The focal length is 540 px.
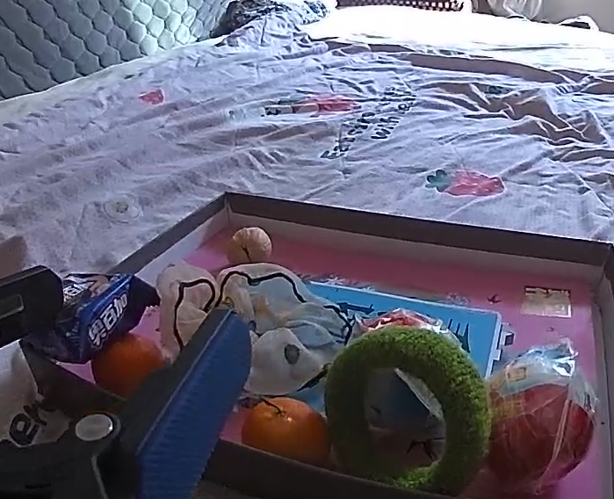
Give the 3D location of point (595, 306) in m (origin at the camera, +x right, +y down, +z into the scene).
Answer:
(0.179, 0.041, 0.306)

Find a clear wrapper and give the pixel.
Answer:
(546, 418)

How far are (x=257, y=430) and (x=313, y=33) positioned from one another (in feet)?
3.410

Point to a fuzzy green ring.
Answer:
[408, 406]

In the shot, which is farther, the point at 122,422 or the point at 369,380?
the point at 369,380

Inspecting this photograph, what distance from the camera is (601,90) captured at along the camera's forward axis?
0.747 metres

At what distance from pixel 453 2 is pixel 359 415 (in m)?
1.893

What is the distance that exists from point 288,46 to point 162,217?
67.6 cm

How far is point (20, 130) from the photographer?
61.9 centimetres

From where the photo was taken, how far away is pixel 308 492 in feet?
0.653

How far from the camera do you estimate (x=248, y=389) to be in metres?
0.252

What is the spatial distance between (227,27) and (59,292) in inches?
53.07

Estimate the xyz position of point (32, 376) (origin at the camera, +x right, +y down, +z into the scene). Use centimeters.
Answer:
(-16.4, 7.8, 28.3)

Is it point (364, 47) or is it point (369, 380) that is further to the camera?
point (364, 47)

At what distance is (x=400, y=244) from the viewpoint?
38.3 centimetres

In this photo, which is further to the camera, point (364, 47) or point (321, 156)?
point (364, 47)

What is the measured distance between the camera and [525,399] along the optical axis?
7.27 inches

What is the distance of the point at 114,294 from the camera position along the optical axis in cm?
25.7

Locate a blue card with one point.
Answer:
[454, 322]

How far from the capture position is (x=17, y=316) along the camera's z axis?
147mm
